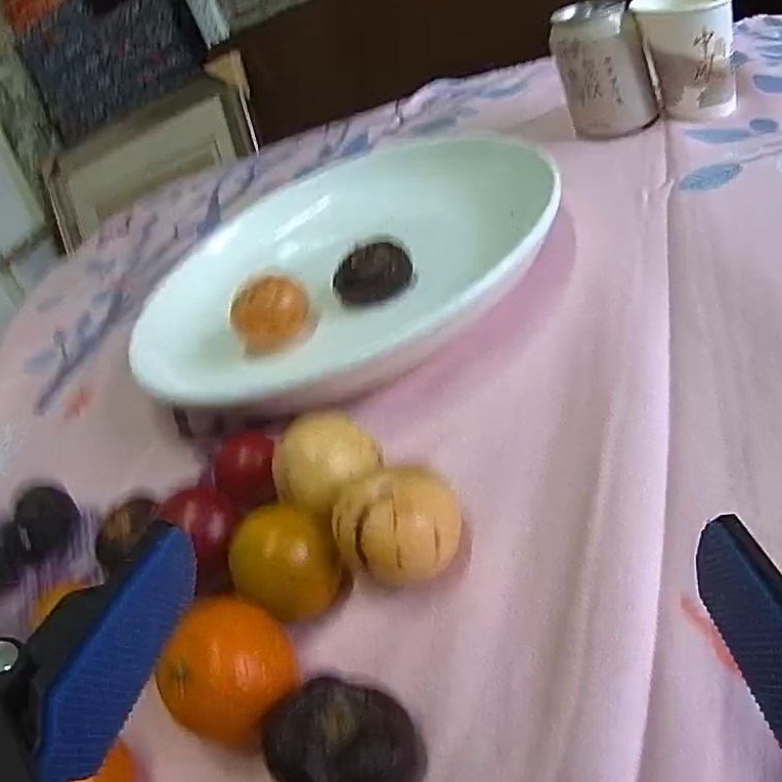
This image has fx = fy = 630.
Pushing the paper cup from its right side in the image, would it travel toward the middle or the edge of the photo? the middle
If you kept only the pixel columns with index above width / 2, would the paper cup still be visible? yes
